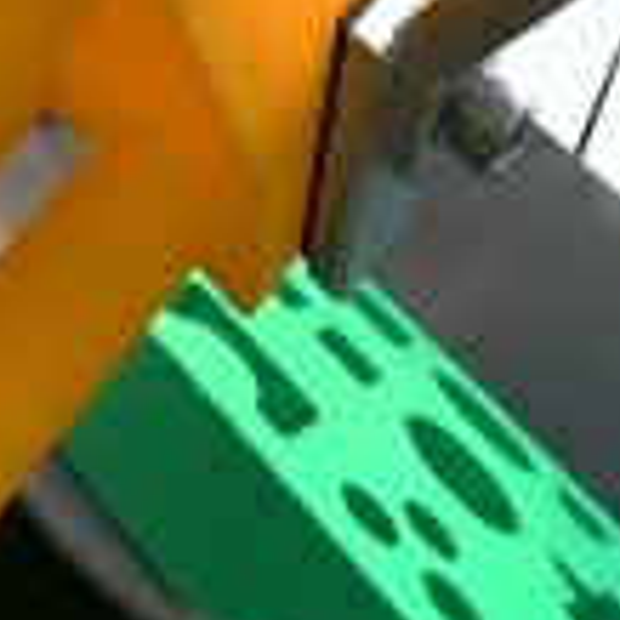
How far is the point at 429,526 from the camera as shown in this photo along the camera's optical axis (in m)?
0.327

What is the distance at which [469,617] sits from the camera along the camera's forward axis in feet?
0.969

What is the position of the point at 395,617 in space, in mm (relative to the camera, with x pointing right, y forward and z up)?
(23, 263, -65)

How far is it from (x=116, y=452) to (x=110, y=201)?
186 millimetres

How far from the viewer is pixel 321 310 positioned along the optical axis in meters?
0.406

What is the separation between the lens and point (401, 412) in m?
0.379

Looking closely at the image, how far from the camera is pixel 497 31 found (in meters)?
0.103

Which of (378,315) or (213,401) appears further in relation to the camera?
(378,315)

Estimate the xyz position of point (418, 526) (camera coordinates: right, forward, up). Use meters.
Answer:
(0.037, 0.328, -0.057)

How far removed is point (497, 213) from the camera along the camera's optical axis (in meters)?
0.577

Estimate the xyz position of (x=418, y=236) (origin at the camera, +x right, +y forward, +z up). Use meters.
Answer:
(0.067, 0.588, 0.036)

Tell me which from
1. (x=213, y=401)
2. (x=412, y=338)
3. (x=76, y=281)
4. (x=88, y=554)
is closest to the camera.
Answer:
(x=76, y=281)

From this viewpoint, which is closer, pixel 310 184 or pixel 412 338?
pixel 310 184

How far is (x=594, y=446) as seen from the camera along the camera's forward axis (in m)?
0.554

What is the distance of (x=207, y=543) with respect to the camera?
282 mm

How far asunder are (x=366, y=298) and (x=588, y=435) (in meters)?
0.163

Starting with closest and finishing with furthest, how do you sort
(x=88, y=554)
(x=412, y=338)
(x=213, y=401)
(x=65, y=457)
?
(x=88, y=554)
(x=213, y=401)
(x=65, y=457)
(x=412, y=338)

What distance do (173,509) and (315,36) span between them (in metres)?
0.190

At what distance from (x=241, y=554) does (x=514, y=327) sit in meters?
0.328

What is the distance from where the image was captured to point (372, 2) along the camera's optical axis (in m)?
0.113

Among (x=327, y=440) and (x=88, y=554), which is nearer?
(x=88, y=554)

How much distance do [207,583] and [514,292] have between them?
33.5 centimetres

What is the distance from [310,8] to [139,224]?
0.031 m
